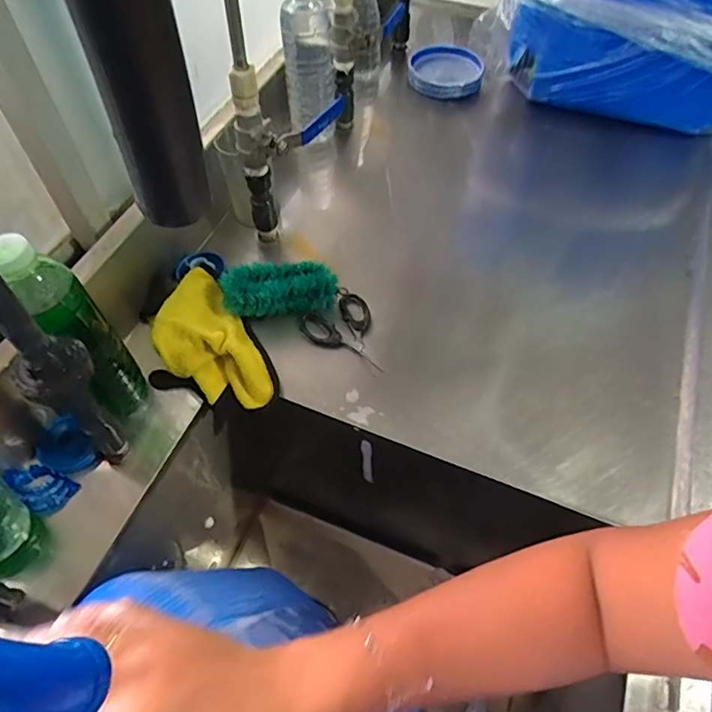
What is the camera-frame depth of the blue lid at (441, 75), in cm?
84.4
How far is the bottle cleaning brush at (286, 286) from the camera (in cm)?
59.2
